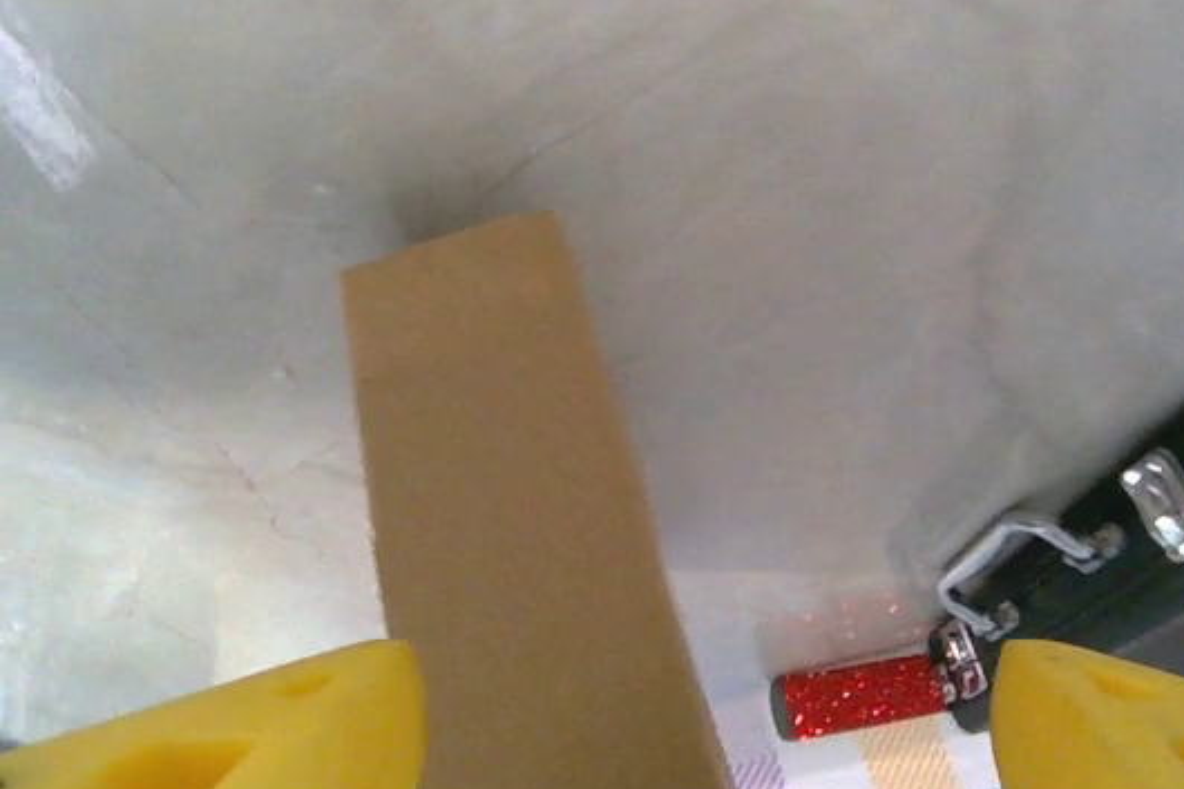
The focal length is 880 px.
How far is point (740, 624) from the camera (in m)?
0.46
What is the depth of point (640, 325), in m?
0.22
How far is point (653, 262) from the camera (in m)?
0.20
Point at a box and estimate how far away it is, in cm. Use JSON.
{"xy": [548, 577], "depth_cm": 12.9}
